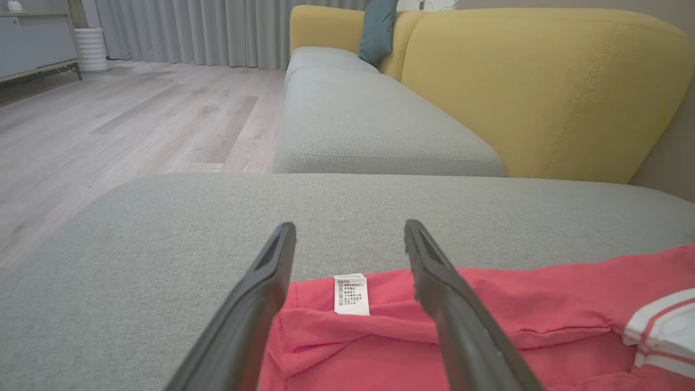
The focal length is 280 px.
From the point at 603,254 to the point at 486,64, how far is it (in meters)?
0.71

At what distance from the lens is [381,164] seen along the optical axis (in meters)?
0.62

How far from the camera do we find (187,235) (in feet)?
0.94

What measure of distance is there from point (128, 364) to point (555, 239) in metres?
0.42

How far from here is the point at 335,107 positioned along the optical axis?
806mm

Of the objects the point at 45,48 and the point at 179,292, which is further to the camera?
the point at 45,48

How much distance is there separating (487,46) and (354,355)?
37.45 inches

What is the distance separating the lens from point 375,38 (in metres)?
1.74

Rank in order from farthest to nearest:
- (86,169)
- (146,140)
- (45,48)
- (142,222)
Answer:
(45,48) > (146,140) > (86,169) > (142,222)

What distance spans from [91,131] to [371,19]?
1706 millimetres

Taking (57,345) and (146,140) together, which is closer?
(57,345)

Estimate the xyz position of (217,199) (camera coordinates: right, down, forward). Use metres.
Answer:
(-0.165, 0.005, 0.354)

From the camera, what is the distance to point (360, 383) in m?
0.18

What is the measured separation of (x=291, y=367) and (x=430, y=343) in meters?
0.10

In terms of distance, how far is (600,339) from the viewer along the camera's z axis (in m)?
0.21

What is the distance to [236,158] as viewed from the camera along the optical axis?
50.09 inches

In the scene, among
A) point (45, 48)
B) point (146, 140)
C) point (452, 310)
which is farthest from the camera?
point (45, 48)

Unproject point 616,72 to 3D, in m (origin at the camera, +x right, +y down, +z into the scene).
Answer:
(0.531, -0.243, 0.529)

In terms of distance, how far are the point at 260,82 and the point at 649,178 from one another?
2840 mm

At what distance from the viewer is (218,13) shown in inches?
120.26

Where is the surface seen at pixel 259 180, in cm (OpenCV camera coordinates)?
(-13.2, -2.2, 41.8)

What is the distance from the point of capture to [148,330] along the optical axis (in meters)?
0.20

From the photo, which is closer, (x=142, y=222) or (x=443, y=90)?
(x=142, y=222)
